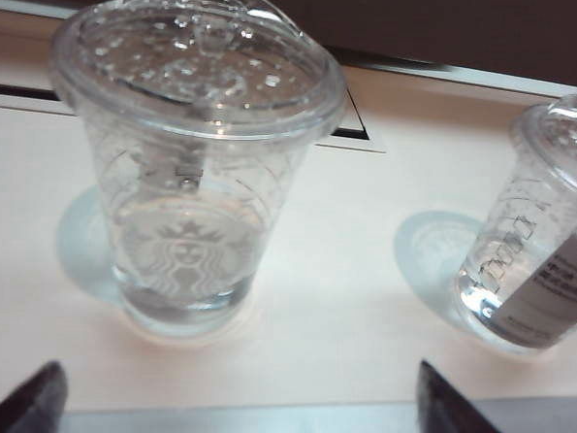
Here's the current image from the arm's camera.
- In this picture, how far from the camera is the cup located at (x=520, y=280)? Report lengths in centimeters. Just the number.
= 20.7
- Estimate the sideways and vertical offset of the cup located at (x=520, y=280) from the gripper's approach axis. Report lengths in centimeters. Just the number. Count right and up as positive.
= [12.0, -5.3]
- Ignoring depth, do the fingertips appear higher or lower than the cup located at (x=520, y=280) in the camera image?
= lower
